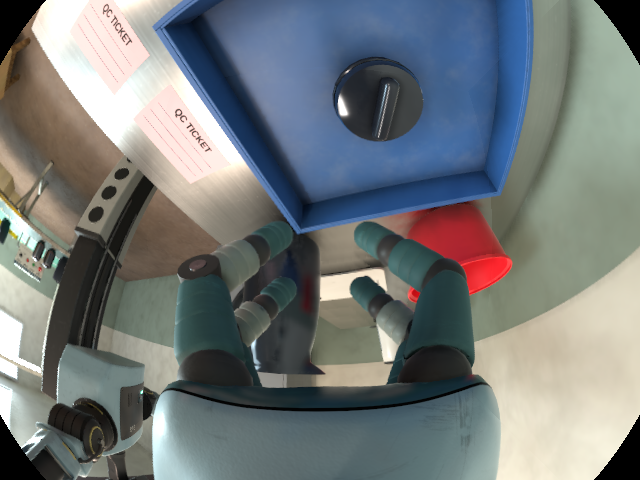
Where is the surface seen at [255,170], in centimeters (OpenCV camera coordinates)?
(-6.4, -6.9, 20.4)

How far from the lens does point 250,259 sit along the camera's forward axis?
0.289 ft

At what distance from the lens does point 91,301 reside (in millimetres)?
353

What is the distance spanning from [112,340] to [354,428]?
17.602 feet

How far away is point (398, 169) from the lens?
0.252 meters

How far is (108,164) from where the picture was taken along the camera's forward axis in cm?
110.0

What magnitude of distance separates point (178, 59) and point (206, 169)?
16.1 centimetres

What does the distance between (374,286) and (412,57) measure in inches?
7.78

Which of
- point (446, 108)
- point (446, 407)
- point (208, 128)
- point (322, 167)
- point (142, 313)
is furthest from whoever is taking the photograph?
point (142, 313)

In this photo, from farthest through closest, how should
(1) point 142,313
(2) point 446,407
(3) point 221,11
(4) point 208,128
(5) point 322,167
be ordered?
(1) point 142,313 → (5) point 322,167 → (4) point 208,128 → (3) point 221,11 → (2) point 446,407

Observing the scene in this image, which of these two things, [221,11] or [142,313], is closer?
[221,11]

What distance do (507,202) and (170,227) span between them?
239.7 cm

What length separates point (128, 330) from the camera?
8.629ft

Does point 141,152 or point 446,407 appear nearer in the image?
point 446,407

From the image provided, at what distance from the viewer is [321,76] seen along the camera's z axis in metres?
0.160

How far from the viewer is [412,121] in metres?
0.152

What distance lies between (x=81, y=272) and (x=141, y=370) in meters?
0.306

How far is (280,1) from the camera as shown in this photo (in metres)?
0.097

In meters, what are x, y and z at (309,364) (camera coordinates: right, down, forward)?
(-0.015, 0.180, 0.283)

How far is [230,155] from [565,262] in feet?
1.664

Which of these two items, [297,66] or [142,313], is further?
[142,313]

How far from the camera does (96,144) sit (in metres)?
0.920

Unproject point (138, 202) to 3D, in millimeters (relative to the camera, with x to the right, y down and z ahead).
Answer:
(-645, -133, 586)
